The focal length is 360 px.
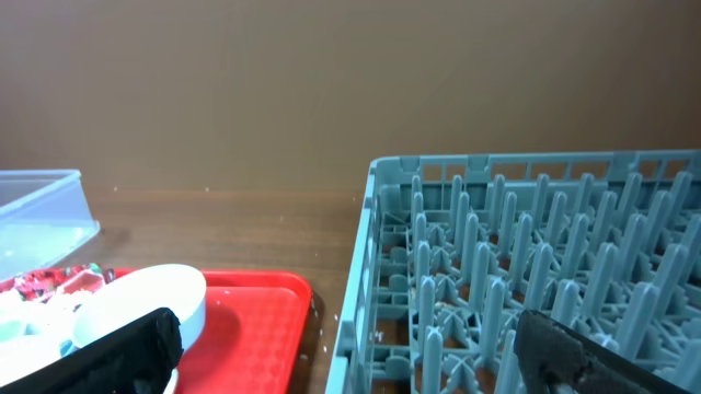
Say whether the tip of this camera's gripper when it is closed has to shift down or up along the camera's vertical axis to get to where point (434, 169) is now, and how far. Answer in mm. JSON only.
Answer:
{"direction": "up", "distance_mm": 73}

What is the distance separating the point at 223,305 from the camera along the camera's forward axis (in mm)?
403

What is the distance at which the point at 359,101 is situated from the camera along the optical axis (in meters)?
0.58

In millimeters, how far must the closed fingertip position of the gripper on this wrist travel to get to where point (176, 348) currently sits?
46

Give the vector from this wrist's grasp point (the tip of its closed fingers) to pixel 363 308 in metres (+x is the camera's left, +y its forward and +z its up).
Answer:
(-0.013, 0.181, -0.052)

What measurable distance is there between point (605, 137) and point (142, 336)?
648 millimetres

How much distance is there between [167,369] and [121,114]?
2.385 feet

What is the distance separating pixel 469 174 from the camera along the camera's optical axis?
19.66 inches

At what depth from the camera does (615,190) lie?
1.571 ft

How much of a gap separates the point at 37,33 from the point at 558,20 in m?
0.85

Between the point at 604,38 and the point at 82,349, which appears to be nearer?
the point at 82,349

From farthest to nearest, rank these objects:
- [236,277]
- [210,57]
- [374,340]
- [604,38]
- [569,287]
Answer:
[210,57]
[604,38]
[236,277]
[374,340]
[569,287]

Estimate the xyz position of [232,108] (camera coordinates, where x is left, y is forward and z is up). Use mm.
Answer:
(201, 626, 154)

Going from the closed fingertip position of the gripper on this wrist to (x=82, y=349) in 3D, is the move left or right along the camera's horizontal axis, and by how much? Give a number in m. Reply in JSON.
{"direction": "left", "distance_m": 0.051}

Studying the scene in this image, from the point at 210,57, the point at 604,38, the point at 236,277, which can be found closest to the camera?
the point at 236,277

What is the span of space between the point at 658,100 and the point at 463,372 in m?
0.51

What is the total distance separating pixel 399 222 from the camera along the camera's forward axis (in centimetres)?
50.3

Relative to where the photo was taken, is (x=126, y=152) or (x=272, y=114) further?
(x=126, y=152)

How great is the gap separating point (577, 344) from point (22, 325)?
1.526 ft

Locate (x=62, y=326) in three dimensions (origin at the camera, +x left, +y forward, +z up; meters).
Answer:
(0.281, 0.348, -0.129)

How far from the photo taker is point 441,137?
58.3 cm

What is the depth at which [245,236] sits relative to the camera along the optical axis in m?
0.54

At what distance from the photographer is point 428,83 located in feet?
1.80

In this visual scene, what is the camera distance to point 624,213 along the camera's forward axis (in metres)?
0.43

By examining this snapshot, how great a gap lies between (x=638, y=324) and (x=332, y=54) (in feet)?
1.62

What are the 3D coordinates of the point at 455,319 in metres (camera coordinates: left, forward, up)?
(-0.098, 0.321, -0.112)

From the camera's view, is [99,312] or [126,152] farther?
[126,152]
